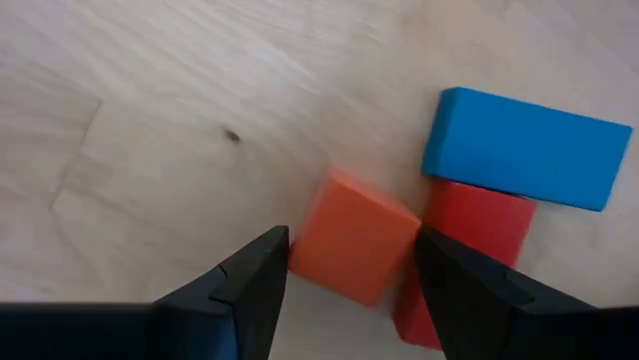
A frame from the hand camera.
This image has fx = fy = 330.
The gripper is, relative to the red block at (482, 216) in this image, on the left.
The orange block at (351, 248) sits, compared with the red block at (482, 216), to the left in the photo.
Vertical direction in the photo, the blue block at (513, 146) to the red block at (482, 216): down.
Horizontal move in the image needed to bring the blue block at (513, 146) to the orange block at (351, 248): left.
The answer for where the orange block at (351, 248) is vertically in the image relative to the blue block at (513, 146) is down.
